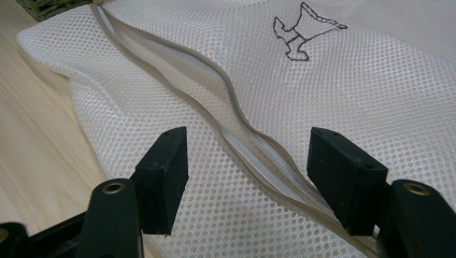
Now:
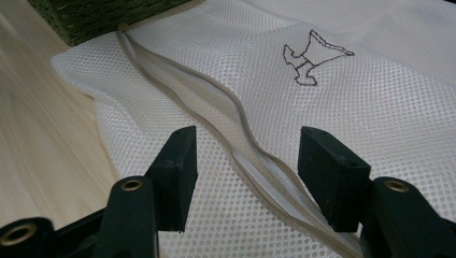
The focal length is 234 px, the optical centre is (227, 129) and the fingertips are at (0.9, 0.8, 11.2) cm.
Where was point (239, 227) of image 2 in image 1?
[230, 209]
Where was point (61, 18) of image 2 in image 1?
out of view
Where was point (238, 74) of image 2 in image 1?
[225, 48]
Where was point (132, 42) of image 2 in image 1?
[109, 16]
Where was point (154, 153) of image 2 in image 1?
[137, 135]
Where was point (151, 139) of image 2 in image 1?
[133, 120]
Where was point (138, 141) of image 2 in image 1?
[119, 122]
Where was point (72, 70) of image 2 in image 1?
[42, 47]
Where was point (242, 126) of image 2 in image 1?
[231, 103]
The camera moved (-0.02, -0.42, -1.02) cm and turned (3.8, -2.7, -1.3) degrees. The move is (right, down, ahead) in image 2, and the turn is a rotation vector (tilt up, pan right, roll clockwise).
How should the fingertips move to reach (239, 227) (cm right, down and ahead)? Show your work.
In image 1: (230, 209)
Lens distortion: small
Corrected for the turn = (230, 209) rotated by (-3.8, 2.7, 1.3) degrees = (239, 227)
Parallax in x = 239 - 239 = 0 px, too small to triangulate
Depth: about 14.4 cm
Right of the camera = (x - centre x) * depth / focal length = (239 - 227) * 14.4 / 234 = 0.7 cm
Down from the camera = (y - centre y) * depth / focal length = (227 - 129) * 14.4 / 234 = 6.0 cm
From the fingertips = (right, down, depth) - fingertips = (0.7, 6.0, 14.4) - (0.9, 0.8, 11.2) = (-0.2, 5.2, 3.2) cm
Between the fingers? no
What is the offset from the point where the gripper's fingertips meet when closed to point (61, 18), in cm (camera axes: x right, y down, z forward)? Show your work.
In image 1: out of view, so can't triangulate
Depth: about 24.4 cm
Right of the camera: about -17.4 cm
Down from the camera: about -11.7 cm
From the fingertips = (right, down, depth) - fingertips = (-17.4, -11.7, 24.4) - (0.9, 0.8, 11.2) = (-18.3, -12.5, 13.2) cm
Between the fingers? no
